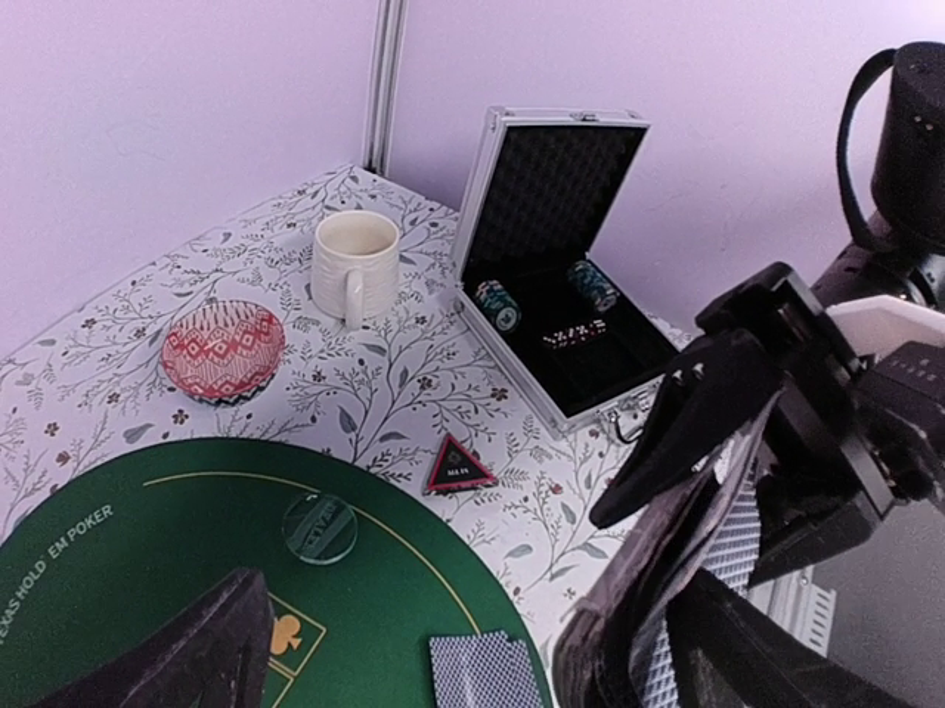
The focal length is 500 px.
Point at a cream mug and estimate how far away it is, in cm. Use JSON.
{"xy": [356, 258], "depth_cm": 48.0}
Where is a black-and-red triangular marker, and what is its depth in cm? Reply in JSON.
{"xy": [458, 471], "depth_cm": 42.9}
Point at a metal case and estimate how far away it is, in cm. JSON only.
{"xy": [499, 118], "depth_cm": 41.5}
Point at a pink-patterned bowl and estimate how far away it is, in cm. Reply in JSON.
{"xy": [222, 353], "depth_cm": 45.7}
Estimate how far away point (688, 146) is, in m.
0.564
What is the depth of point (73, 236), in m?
0.427
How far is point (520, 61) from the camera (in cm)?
61.3
